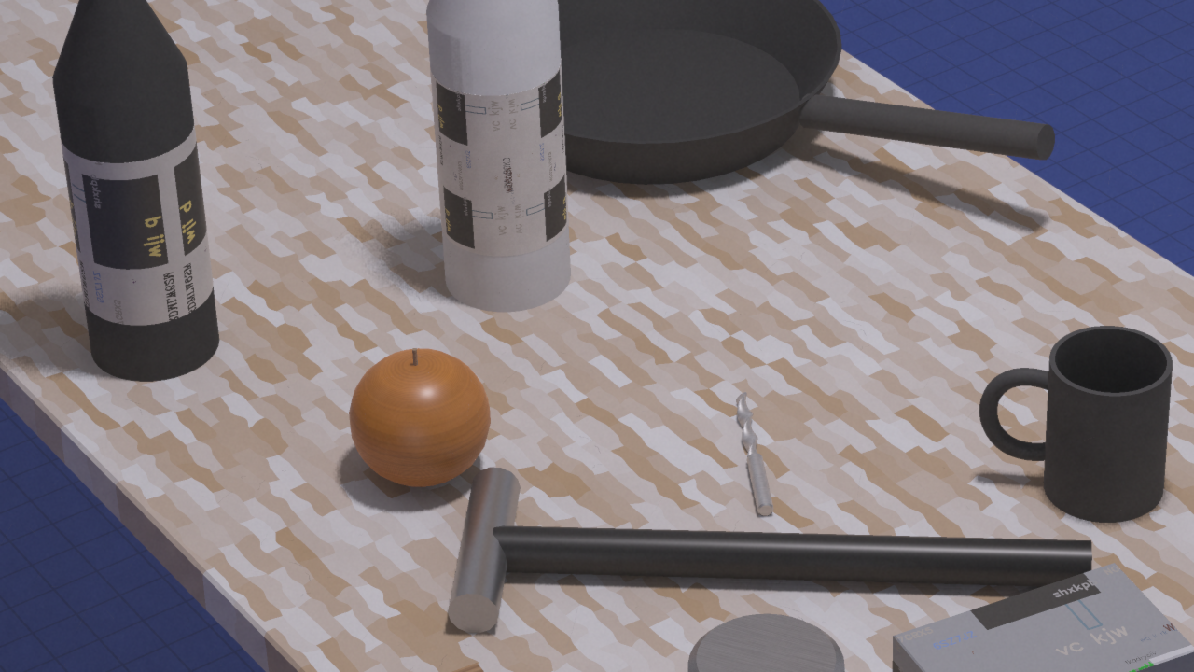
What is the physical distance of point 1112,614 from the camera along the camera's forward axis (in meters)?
1.75

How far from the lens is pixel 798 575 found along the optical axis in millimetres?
1871

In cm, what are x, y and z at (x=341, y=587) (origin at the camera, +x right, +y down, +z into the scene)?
(-13.7, 13.5, 189.2)

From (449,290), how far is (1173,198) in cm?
192.9

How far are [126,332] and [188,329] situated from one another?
0.04 metres

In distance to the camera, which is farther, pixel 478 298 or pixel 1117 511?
pixel 478 298

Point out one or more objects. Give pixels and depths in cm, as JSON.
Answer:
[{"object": "hammer", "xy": [726, 554], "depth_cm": 187.0}]

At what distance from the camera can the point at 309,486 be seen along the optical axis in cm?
196.7

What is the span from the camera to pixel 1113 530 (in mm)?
1909

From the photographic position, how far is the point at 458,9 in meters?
2.00

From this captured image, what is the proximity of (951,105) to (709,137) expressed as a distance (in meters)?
1.95

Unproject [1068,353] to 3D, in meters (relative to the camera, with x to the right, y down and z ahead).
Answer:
(0.257, 0.009, 1.918)

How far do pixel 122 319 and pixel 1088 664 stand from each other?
623 mm

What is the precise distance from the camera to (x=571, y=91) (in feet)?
7.55

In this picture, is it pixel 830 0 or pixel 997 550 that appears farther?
pixel 830 0

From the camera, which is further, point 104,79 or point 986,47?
point 986,47

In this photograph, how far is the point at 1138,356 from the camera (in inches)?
75.61

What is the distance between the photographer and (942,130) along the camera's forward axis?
7.037ft
